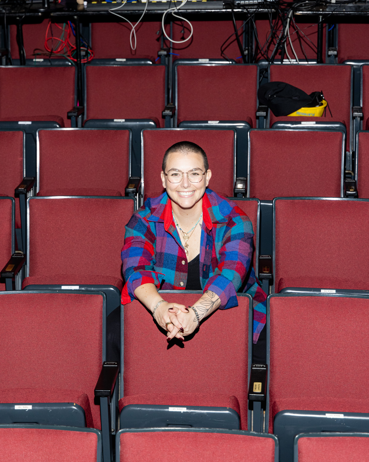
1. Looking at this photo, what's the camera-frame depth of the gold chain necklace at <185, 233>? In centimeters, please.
323.1 centimeters
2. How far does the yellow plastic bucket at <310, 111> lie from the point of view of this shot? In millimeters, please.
4558 millimeters
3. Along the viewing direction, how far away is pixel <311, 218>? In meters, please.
3.453 meters
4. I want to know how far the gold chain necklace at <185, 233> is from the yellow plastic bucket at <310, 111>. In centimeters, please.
163.2 centimeters
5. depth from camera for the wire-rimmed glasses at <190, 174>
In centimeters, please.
307.4 centimeters
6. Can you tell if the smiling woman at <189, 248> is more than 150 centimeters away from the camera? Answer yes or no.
Yes
